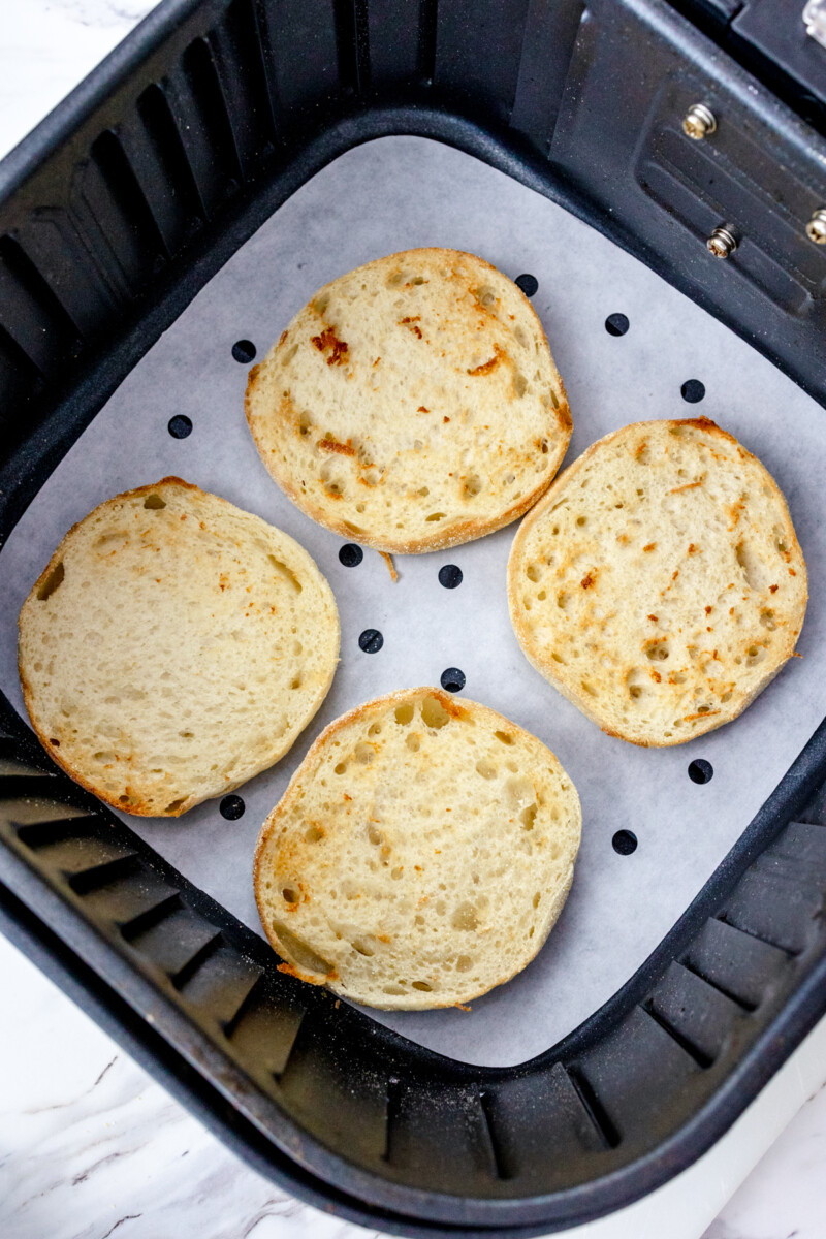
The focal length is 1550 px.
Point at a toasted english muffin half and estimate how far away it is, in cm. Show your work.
Pixel: (175, 648)
Edges: (83, 785), (259, 519)
Size in pixels = √((259 − 83)² + (785 − 519)²) = 319 px
Real size ≈ 8.7 cm
Depth = focal length × real size ÷ size in pixels = 1550 × 8.7 ÷ 319 = 42.3 cm
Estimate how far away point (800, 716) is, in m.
0.429
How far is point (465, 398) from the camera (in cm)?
42.8
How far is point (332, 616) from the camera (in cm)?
43.0
